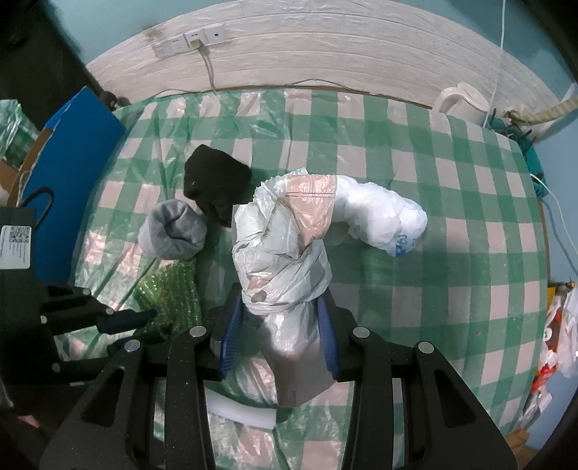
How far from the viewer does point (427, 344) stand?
0.208 feet

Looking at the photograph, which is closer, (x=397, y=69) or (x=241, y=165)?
(x=241, y=165)

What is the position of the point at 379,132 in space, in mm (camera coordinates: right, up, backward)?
(106, 108, -203)

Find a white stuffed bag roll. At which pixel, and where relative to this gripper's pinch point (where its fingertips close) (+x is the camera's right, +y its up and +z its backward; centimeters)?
(383,221), offset (7.2, 4.6, -1.6)

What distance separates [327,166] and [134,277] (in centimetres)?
22.6

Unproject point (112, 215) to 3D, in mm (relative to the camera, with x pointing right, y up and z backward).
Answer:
(-197, 22, -209)

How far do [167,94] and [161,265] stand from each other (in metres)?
1.024

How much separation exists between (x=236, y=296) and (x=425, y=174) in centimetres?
21.4

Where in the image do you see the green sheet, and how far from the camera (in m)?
(170,289), 0.176 m

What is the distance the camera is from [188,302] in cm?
17.5

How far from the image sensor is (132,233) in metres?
0.206

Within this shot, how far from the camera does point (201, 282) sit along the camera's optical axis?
19.0cm

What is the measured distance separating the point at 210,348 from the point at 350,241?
0.148 m

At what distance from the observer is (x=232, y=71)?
680 millimetres

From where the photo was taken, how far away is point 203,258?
0.197 meters

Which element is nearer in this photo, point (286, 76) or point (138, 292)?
point (138, 292)

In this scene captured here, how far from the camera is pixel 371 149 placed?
203 mm

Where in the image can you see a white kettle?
(462, 101)

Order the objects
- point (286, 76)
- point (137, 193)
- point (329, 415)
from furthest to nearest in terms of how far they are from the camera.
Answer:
point (286, 76) → point (137, 193) → point (329, 415)

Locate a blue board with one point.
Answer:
(80,152)

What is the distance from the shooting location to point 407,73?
508 millimetres
